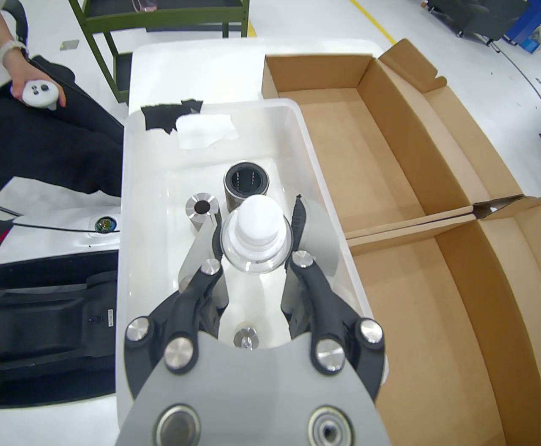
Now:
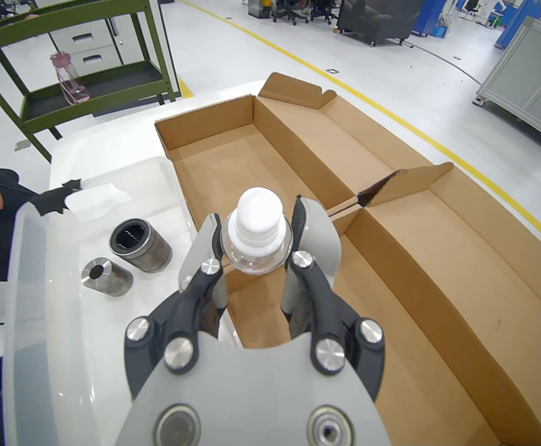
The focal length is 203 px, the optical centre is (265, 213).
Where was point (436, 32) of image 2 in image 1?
[527, 45]
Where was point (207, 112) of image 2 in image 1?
[320, 62]
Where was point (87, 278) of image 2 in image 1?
[192, 210]
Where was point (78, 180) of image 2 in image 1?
[200, 103]
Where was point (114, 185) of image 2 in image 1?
[232, 119]
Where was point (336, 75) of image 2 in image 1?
hidden
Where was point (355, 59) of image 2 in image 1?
[437, 44]
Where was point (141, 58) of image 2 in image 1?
out of view
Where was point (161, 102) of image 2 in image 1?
[225, 33]
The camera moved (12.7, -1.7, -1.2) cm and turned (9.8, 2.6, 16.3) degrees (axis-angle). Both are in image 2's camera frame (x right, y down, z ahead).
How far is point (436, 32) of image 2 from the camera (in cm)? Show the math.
Same point in image 1: (527, 45)
Lens distortion: too large to triangulate
Estimated depth ≈ 305.0 cm
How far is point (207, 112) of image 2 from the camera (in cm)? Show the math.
Same point in image 1: (320, 62)
Lens distortion: too large to triangulate
Estimated depth ≈ 40.4 cm
